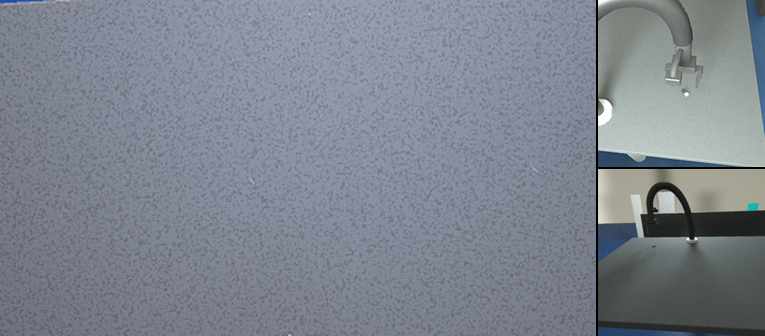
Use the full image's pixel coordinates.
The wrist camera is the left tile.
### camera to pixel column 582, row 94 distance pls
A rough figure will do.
about 0.22 m

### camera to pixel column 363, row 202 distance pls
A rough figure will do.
about 0.23 m

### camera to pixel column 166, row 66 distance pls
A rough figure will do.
about 0.24 m

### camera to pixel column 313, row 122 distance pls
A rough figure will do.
about 0.23 m

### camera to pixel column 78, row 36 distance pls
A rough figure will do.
about 0.24 m

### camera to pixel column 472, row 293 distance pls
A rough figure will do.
about 0.22 m

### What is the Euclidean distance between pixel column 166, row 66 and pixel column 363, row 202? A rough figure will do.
about 0.14 m

